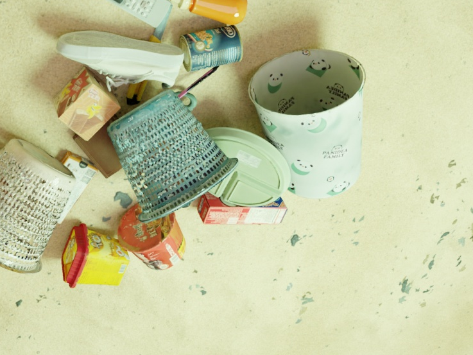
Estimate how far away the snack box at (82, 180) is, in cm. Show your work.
Edge pixels: (96, 168), (57, 222)
Real size: about 14.1 cm
Size in pixels = sqrt((96 - 57)^2 + (222 - 168)^2) = 67 px
Focal length: about 590 px
Depth = focal length * real size / size in pixels = 590 * 14.1 / 67 = 124.2 cm
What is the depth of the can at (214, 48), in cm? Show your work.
Edge pixels: (183, 53), (241, 41)
Real size: about 11.6 cm
Size in pixels = sqrt((241 - 183)^2 + (53 - 41)^2) = 59 px
Depth = focal length * real size / size in pixels = 590 * 11.6 / 59 = 116.0 cm
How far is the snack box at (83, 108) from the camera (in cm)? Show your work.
Edge pixels: (65, 85), (104, 124)
Real size: about 10.6 cm
Size in pixels = sqrt((104 - 65)^2 + (124 - 85)^2) = 55 px
Depth = focal length * real size / size in pixels = 590 * 10.6 / 55 = 113.7 cm
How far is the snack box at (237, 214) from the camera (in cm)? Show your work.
Edge pixels: (197, 207), (286, 211)
Real size: about 21.0 cm
Size in pixels = sqrt((286 - 197)^2 + (211 - 207)^2) = 89 px
Depth = focal length * real size / size in pixels = 590 * 21.0 / 89 = 139.2 cm
